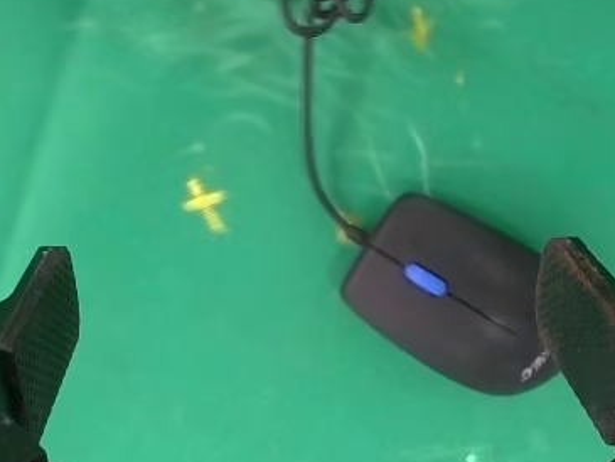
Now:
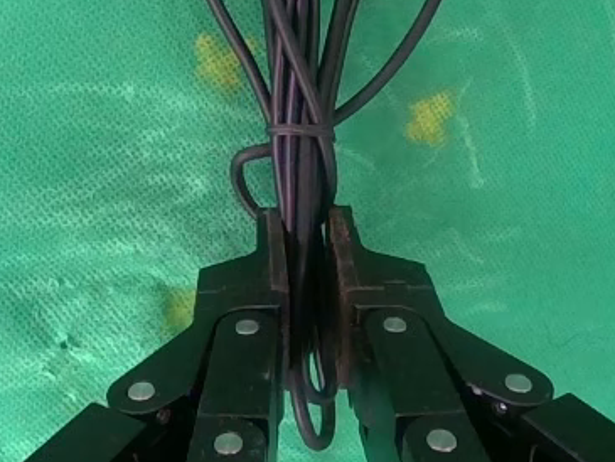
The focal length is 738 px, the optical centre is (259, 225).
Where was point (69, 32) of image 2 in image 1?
out of view
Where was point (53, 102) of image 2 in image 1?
out of view
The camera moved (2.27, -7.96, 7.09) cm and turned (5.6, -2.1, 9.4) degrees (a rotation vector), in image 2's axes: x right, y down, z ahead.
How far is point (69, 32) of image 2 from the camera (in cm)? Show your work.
Match in image 1: out of view, so can't triangulate
Estimated depth: about 14.7 cm
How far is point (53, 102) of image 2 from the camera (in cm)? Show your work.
Match in image 1: out of view, so can't triangulate
Estimated depth: about 14.9 cm
